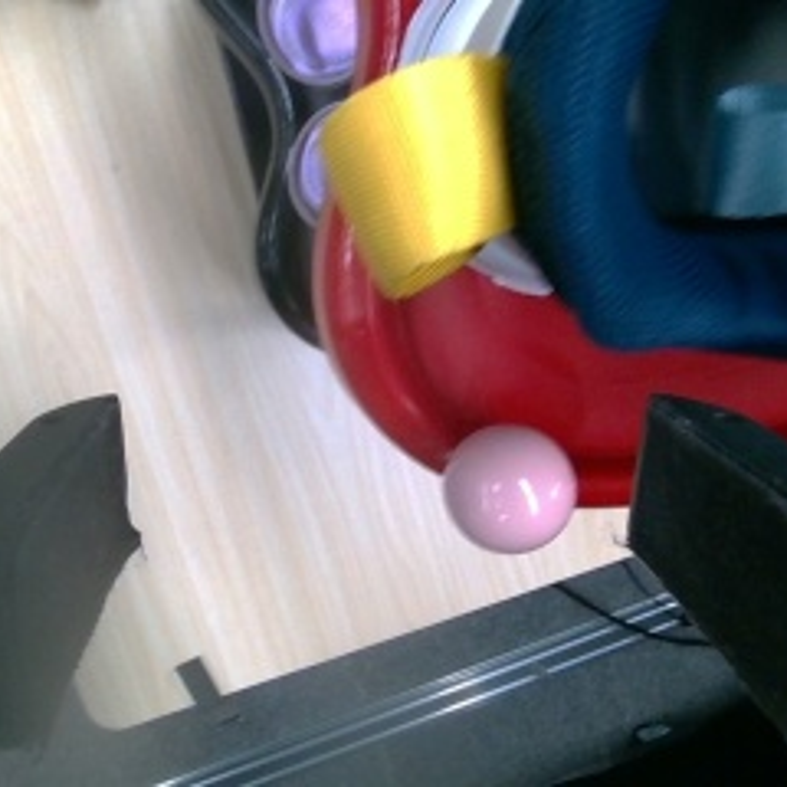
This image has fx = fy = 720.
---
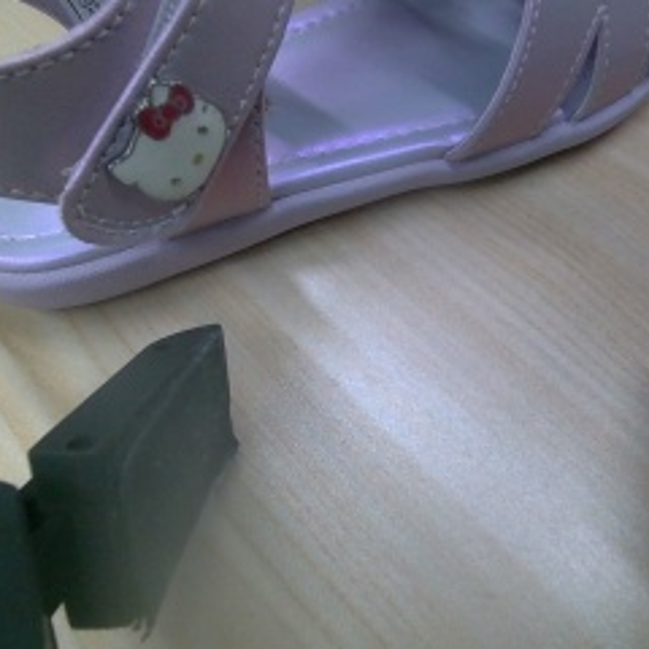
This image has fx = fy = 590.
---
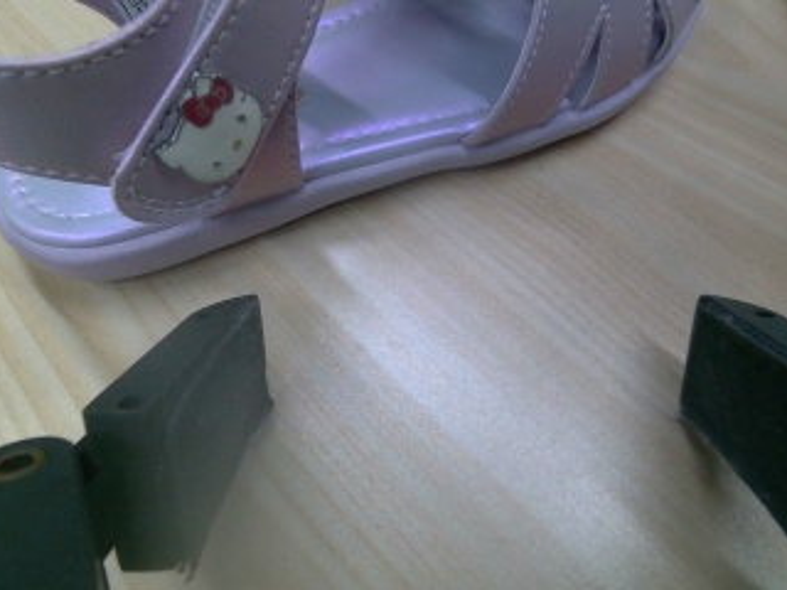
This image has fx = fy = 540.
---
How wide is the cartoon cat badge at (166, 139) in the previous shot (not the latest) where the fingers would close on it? 1.2 centimetres
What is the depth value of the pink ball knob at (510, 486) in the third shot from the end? 16.4 centimetres
